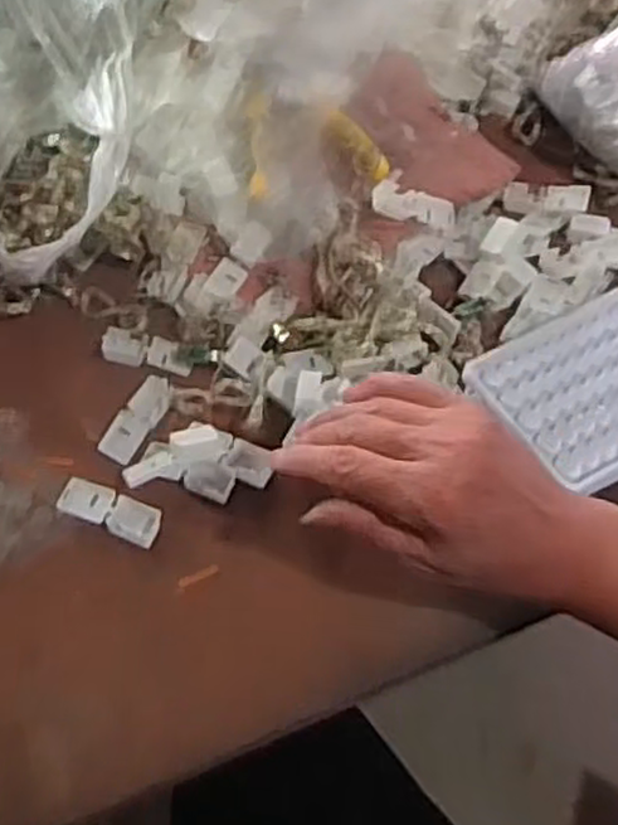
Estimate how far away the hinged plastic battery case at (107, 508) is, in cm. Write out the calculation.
Edges: (61, 491), (158, 535)
Real span ≈ 5.7 cm
Span in the image = √((158 - 61)² + (535 - 491)²) = 107 px
Focal length ≈ 900 px
Distance from the camera = focal length × real span / span in the image = 900 × 5.7 / 107 = 47.9 cm
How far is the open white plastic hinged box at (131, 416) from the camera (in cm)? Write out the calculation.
Edges: (166, 379), (108, 459)
Real span ≈ 5.7 cm
Span in the image = √((166 - 108)² + (459 - 379)²) = 99 px
Distance from the camera = focal length × real span / span in the image = 900 × 5.7 / 99 = 51.8 cm
